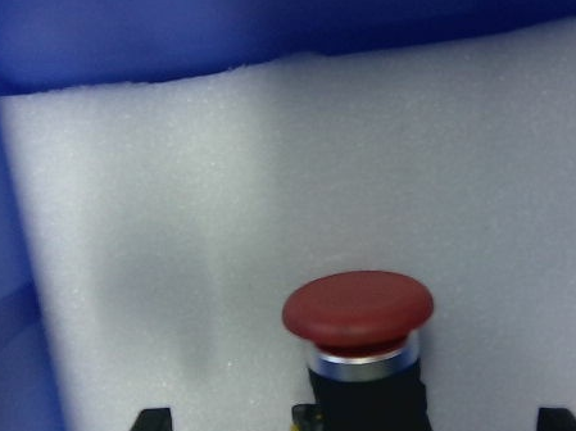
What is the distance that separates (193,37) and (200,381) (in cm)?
10.1

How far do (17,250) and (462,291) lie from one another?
0.421 feet

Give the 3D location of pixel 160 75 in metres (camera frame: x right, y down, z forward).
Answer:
(-0.036, -0.040, 0.169)

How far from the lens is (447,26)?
0.520 feet

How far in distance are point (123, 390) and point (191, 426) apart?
0.077 feet

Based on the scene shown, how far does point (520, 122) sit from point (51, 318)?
0.482ft

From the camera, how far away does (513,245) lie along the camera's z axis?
171 millimetres

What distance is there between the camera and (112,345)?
0.594ft

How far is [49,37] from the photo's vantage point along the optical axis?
5.85 inches

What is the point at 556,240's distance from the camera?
0.17 m

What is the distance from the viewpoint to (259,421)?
7.27 inches

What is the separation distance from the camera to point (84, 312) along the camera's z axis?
0.588 feet

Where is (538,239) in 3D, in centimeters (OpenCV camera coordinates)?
(7.3, 0.7, 17.1)

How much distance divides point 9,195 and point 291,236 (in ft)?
0.26

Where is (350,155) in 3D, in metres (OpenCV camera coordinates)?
(0.018, -0.017, 0.168)

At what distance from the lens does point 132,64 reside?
0.16m

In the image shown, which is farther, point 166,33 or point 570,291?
point 570,291

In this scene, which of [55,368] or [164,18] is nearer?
[164,18]

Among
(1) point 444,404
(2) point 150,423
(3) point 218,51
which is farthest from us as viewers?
(1) point 444,404

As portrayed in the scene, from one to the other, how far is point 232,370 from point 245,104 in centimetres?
8.0

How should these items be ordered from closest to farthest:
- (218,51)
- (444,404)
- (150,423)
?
(150,423) → (218,51) → (444,404)

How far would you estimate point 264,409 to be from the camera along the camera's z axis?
184mm

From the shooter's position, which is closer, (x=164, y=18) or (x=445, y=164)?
(x=164, y=18)
